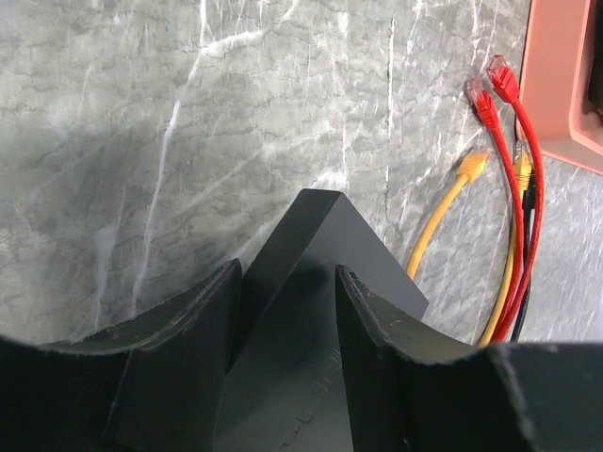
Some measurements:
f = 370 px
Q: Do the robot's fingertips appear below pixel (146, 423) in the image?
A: No.
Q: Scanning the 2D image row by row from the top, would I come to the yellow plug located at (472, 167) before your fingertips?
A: Yes.
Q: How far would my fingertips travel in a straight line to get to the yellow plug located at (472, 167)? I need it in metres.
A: It measures 0.166 metres.
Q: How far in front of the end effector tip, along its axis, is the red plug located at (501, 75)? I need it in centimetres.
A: Roughly 17.3 centimetres.
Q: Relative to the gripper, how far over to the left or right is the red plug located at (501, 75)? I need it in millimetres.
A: It's 149 millimetres right.
